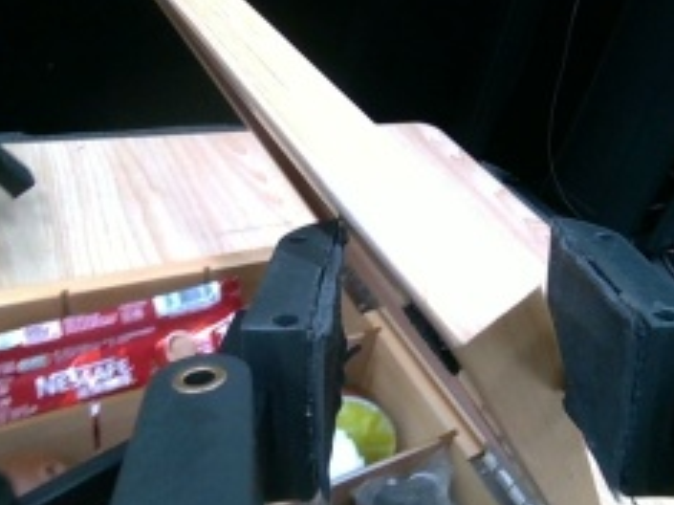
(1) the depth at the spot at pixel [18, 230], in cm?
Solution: Roughly 45.1 cm.
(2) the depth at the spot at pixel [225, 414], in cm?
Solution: The camera is 6.4 cm from the spot at pixel [225, 414].
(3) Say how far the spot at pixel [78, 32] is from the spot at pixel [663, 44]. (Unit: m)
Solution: Roughly 1.300 m in a straight line.
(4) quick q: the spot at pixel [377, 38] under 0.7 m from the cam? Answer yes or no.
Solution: No
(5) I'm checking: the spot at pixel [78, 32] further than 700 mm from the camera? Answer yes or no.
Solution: Yes
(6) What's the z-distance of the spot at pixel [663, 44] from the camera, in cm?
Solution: Estimated at 140.2 cm.
